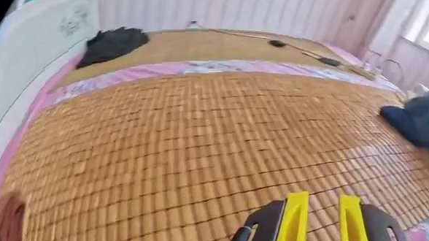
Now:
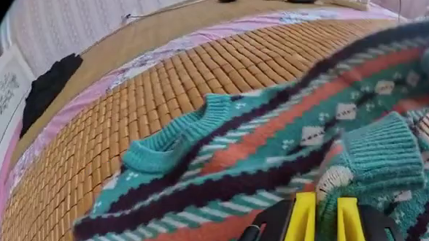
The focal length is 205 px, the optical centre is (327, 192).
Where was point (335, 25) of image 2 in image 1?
[346, 86]
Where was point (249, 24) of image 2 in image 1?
[289, 69]
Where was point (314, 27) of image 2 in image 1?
[332, 83]
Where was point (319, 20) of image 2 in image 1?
[337, 80]
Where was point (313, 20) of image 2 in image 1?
[332, 79]
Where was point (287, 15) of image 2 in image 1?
[316, 71]
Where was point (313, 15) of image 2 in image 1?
[334, 75]
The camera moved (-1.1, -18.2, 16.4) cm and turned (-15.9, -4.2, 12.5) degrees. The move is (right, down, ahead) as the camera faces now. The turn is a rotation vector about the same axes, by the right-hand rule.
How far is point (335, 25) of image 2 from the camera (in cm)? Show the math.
Match in image 1: (346, 86)
Lens distortion: too large to triangulate
Depth by eye ≈ 57.2 cm
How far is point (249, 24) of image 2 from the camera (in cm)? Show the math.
Match in image 1: (289, 69)
Lens distortion: too large to triangulate
Depth by eye ≈ 50.5 cm
